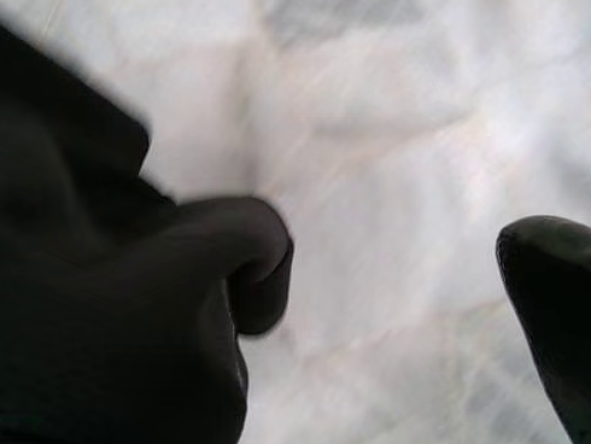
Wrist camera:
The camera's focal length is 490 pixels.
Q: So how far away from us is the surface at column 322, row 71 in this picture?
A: Its depth is about 73.1cm.
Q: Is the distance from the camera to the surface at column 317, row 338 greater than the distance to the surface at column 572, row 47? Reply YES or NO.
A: NO.
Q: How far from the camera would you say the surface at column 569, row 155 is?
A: Maybe 76.5cm.
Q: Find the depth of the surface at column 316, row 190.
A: About 70.9cm from the camera.
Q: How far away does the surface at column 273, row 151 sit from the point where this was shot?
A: About 71.3cm.
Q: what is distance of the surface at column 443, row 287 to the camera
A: 70.1cm or so.
